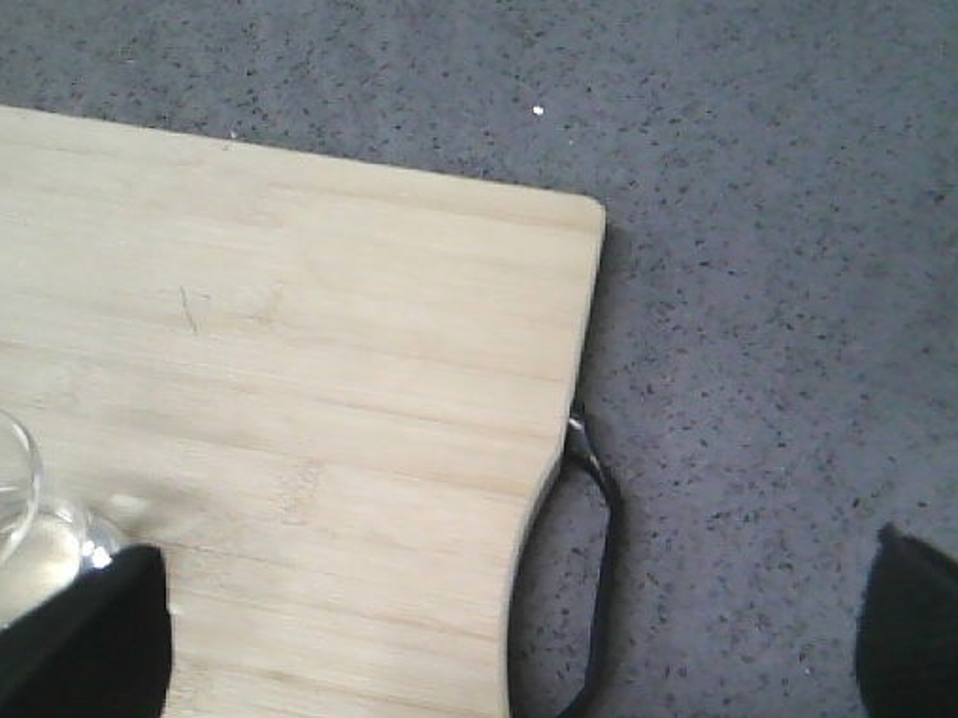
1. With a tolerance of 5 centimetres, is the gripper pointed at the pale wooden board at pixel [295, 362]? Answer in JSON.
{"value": false}
